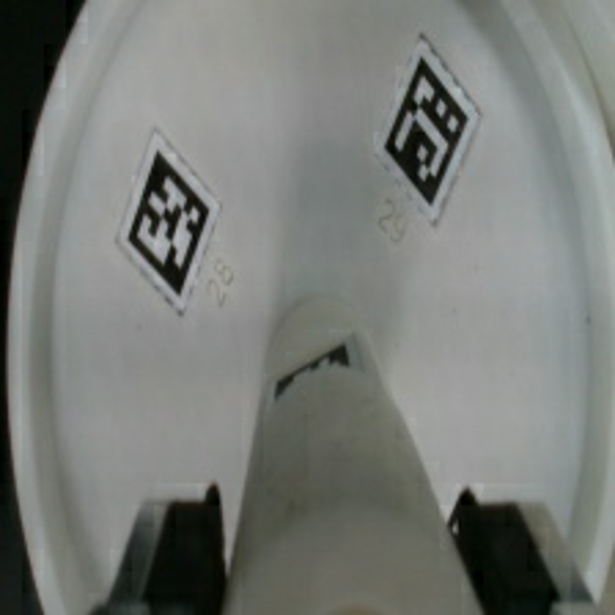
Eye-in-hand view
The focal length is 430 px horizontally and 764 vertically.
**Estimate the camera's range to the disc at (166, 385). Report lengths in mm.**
152 mm

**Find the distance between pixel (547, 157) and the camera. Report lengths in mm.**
145 mm

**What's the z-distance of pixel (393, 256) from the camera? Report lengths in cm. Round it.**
15 cm

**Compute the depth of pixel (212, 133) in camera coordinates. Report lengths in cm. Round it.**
14 cm

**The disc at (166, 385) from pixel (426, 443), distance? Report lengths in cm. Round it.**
9 cm

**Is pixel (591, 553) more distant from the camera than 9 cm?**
yes

